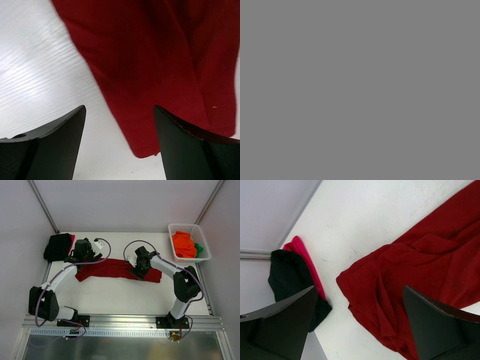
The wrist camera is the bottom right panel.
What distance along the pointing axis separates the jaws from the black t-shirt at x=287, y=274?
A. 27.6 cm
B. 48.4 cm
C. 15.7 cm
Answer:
C. 15.7 cm
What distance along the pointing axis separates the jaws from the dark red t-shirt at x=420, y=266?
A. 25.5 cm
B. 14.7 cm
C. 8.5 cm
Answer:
C. 8.5 cm
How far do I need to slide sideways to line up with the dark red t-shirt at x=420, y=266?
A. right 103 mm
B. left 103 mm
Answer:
A. right 103 mm
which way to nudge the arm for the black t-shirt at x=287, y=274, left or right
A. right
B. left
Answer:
B. left
